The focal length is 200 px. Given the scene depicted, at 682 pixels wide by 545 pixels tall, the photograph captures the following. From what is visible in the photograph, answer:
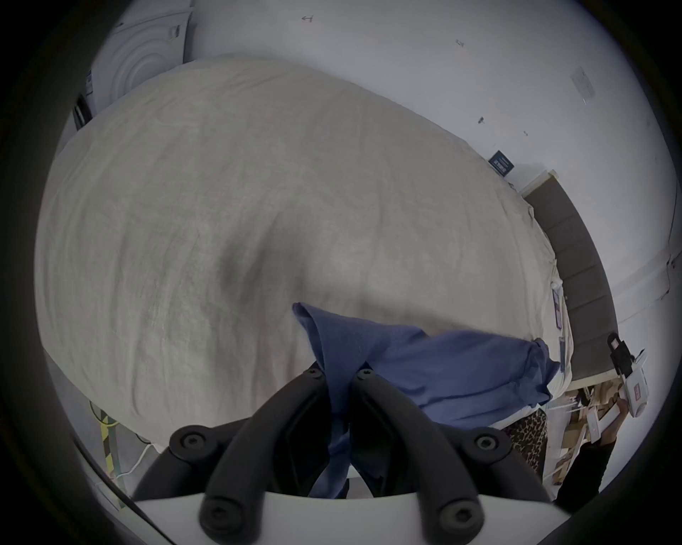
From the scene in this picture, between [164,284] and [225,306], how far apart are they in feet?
0.247

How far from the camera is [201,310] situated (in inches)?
6.40

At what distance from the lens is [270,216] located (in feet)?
0.741

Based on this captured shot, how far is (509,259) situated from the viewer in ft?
1.405

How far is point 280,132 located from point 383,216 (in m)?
0.240

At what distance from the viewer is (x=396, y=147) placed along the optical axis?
1.329 feet

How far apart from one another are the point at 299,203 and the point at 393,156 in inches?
10.53

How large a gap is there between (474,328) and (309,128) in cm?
46.9

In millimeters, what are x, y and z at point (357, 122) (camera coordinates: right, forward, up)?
(37, 397, 363)

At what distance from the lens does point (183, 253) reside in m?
0.173

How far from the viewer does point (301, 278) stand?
0.213 meters

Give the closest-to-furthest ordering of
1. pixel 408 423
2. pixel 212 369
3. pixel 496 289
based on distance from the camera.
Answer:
pixel 408 423 < pixel 212 369 < pixel 496 289

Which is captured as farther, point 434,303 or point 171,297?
point 434,303

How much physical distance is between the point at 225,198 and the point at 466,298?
15.46 inches

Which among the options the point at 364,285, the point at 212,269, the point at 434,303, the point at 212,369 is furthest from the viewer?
the point at 434,303

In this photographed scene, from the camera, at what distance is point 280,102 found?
0.340m

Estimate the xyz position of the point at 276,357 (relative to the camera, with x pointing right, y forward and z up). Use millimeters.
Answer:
(-62, 175, -81)

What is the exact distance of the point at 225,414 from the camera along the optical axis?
0.136 metres

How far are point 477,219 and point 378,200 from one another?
310 mm

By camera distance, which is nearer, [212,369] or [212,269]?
[212,369]

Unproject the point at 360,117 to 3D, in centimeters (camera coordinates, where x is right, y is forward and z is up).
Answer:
(4.8, 42.2, 40.6)

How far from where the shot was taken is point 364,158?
1.099 feet

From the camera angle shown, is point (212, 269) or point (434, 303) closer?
point (212, 269)
